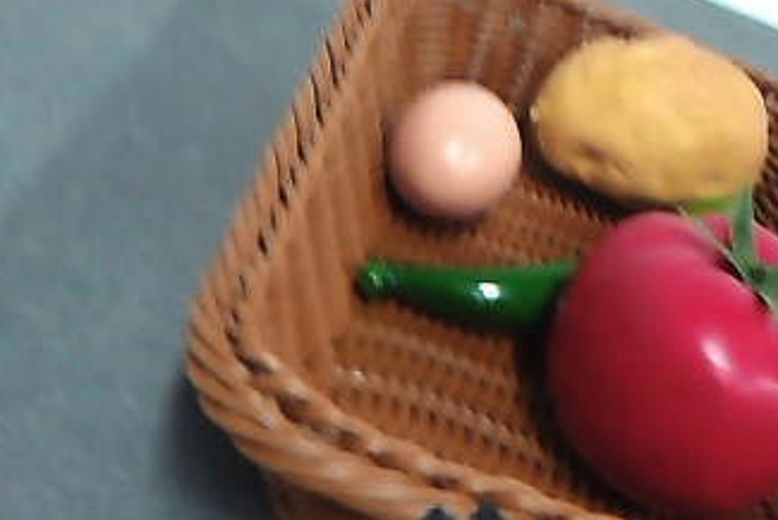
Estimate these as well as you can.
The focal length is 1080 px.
<question>To reach the green pepper, which way would the orange fruit @ 649,116 need to slide across the image, right or left?</question>
<answer>left</answer>
<question>Where the tomato @ 700,358 currently is, that's where the green pepper @ 467,288 should go; what's the move in the camera's left/right, up/down and forward/back directions? Measure in millimetres.</question>
<answer>54 mm right / 15 mm down / 62 mm back</answer>
<question>Does the pale pink fruit @ 458,152 span more than 100 mm in width? Return a boolean.</question>
<answer>false</answer>
<question>Getting the basket @ 398,394 to the orange fruit @ 649,116 means moving it which way on screen, right or left?</question>
<answer>right</answer>
<question>To bring the orange fruit @ 649,116 over to the tomato @ 700,358, does the robot need to move it down or up in the image?</question>
<answer>down</answer>
